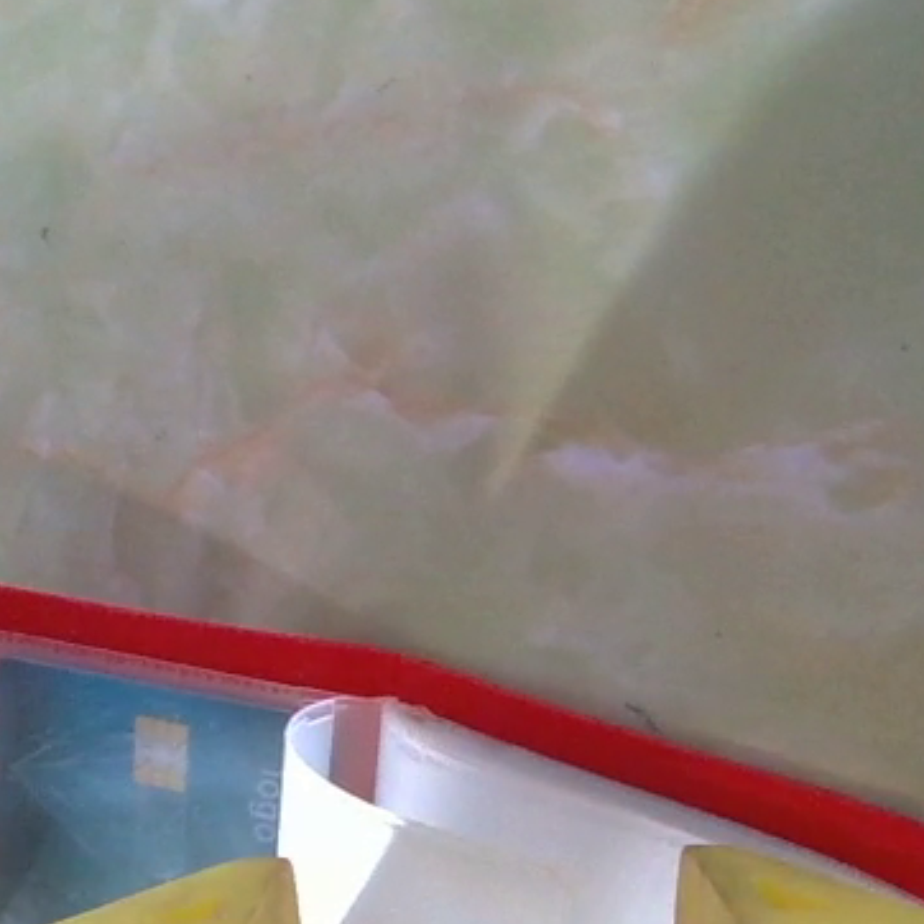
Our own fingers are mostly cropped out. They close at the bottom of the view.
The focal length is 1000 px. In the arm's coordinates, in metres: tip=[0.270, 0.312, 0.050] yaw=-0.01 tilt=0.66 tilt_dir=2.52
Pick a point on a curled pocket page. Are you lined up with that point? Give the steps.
Curled pocket page: pixel (412, 792)
Spot straight below the gripper: (615, 804)
Gap right in the picture ≈ -0.028 m
Gap up in the picture ≈ -0.002 m
Picture right, in the arm's axes = (cos(yaw), sin(yaw)) = (cos(-0.01), sin(-0.01)) = (1.000, -0.010)
Picture up, in the arm's axes = (-sin(yaw), cos(yaw)) = (0.010, 1.000)
Move = gap right × picture right + gap up × picture up = -0.028 × (1.000, -0.010) + (-0.002) × (0.010, 1.000) = (-0.028, -0.002) m
Target = tip + move = (0.270, 0.312) + (-0.028, -0.002) = (0.242, 0.310) m
Length of the move = √((-0.028)² + (-0.002)²) = 0.028 m
Lined up (within 0.02 m)? 0.028 ≥ 0.02, so no
